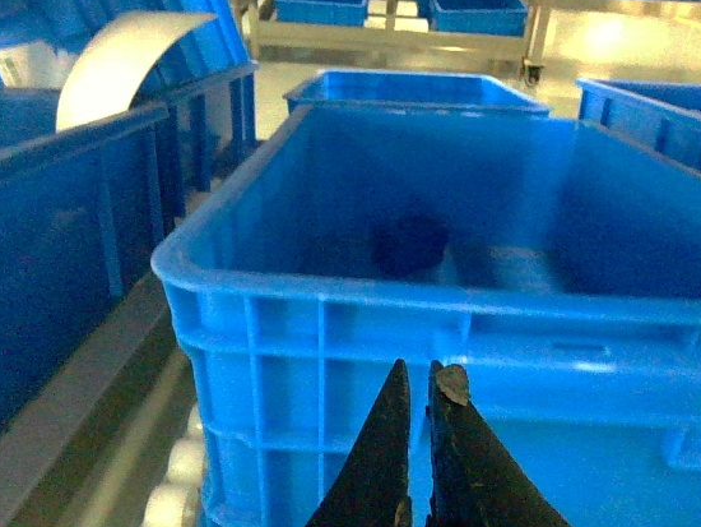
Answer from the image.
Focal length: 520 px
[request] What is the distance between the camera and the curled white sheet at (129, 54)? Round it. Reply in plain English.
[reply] I'd say 0.51 metres.
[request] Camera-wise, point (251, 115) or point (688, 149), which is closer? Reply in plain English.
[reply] It looks like point (688, 149) is nearer.
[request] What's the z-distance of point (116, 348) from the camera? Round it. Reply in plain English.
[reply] I'd estimate 0.39 metres.
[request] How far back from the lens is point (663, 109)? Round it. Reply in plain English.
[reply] 0.65 metres, roughly.
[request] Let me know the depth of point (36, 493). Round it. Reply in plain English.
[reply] The depth is 0.28 metres.
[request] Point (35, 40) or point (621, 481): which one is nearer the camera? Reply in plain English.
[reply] The nearer one is point (621, 481).
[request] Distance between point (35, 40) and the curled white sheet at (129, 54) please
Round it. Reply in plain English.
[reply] About 0.15 metres, straight-line.
